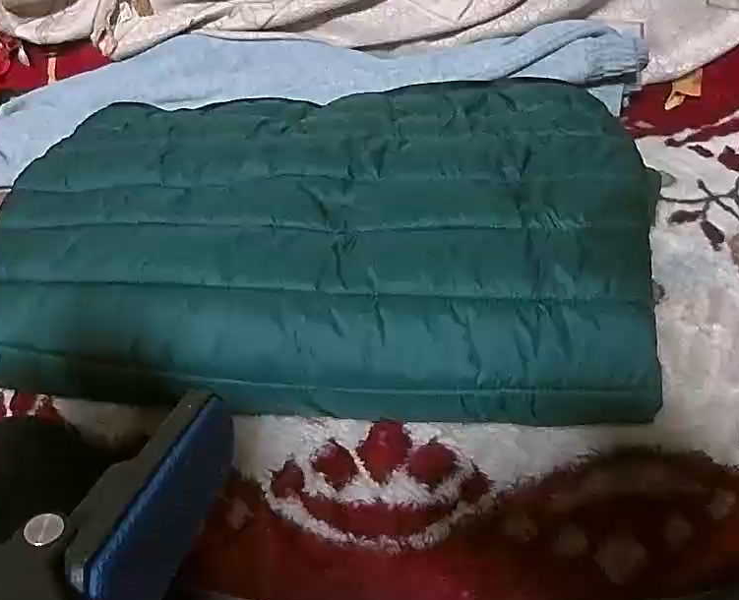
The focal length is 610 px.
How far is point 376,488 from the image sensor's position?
325mm

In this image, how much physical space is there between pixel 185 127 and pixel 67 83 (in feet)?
1.120

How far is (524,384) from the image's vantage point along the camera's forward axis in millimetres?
309

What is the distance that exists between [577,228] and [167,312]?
251 mm

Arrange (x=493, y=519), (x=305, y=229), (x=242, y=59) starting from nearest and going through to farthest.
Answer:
(x=493, y=519) → (x=305, y=229) → (x=242, y=59)

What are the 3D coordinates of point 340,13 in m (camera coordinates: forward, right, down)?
(0.630, -0.041, -0.319)

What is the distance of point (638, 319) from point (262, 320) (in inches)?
8.27

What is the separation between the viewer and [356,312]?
0.337 meters

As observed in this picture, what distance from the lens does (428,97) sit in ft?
1.551

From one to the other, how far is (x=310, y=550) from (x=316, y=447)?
0.201 ft

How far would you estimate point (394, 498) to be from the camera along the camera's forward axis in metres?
0.320

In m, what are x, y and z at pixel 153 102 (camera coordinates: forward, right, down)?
(0.650, -0.259, -0.218)

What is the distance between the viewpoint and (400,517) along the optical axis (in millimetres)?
313

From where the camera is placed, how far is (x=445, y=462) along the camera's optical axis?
1.071ft

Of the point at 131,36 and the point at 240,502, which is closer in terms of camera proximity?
the point at 240,502

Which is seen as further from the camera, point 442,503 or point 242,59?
point 242,59

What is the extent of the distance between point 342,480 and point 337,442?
0.024 meters

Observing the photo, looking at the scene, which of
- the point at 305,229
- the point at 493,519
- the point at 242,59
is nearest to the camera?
the point at 493,519

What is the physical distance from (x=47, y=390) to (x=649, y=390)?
1.241 ft

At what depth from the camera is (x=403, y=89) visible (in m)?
0.497

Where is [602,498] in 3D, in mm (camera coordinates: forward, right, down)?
(297, 120, 110)

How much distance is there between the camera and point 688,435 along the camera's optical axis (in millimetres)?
308

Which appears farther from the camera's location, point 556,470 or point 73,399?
point 73,399
